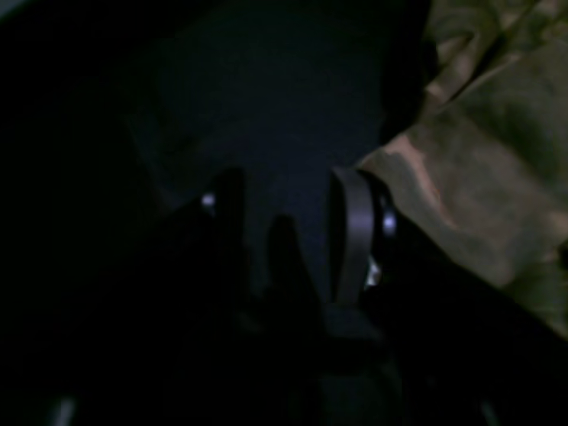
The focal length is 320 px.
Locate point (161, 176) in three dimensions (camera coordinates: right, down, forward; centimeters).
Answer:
(-9.7, -2.9, 25.7)

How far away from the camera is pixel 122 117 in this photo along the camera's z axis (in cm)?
28.5

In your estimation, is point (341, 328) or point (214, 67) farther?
point (214, 67)

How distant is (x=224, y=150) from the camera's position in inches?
9.88

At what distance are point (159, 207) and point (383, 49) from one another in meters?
0.209

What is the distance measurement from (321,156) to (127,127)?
17.2 centimetres

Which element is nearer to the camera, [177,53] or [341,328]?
[341,328]

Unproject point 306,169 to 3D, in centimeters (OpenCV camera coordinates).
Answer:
(1.6, -3.1, 23.1)

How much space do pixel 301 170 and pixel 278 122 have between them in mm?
45

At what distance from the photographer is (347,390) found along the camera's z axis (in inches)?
7.38

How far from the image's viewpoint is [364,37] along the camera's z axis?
25.1cm

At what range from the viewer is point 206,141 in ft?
0.843

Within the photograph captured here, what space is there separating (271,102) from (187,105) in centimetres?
7.3

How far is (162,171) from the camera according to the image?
25.8 cm

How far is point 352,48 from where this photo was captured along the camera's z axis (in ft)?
0.823

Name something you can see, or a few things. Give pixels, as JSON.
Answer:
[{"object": "shirt", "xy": [531, 148]}]

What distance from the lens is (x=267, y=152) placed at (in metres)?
0.242
